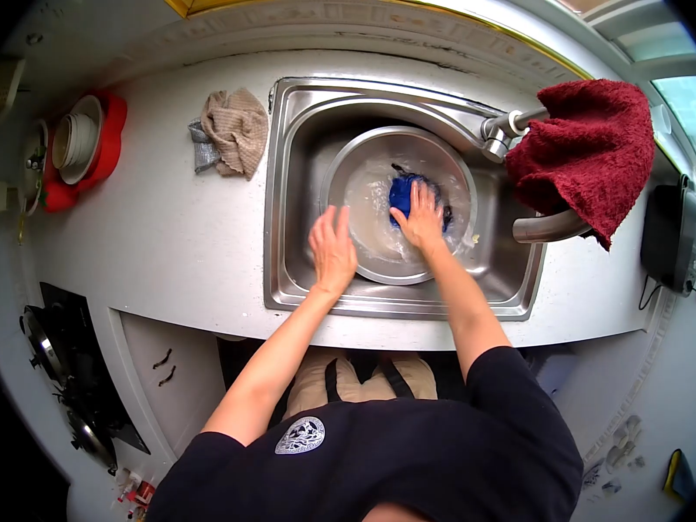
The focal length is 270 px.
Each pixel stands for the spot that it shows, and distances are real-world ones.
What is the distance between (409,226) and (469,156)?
0.218 meters

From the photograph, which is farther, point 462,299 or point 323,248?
point 323,248

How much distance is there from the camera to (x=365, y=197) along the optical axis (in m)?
0.607

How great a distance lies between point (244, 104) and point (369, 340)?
505 millimetres

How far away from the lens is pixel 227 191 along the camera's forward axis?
1.442 feet

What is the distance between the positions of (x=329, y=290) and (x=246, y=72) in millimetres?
440

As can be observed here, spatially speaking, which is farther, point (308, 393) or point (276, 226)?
point (308, 393)

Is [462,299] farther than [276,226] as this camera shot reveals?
No

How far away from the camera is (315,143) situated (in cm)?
55.8

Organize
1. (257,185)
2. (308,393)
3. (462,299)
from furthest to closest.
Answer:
1. (308,393)
2. (257,185)
3. (462,299)

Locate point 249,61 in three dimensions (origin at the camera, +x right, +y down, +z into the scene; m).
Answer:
(-0.186, -0.377, 0.376)

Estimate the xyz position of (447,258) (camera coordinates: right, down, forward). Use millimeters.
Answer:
(180, -5, 463)

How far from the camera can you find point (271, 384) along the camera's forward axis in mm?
340

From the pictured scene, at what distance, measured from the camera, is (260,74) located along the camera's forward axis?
389 mm

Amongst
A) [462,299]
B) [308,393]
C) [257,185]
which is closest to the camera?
[462,299]

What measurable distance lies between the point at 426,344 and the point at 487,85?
547 mm

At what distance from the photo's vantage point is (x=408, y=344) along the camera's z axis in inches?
20.24

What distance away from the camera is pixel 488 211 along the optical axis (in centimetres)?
61.7

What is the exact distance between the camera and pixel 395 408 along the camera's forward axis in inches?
10.83

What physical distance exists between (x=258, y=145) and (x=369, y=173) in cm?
27.7

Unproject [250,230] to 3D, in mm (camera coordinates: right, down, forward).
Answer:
(-174, -55, 457)

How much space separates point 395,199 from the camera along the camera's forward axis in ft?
1.968

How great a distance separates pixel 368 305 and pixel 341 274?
0.295ft
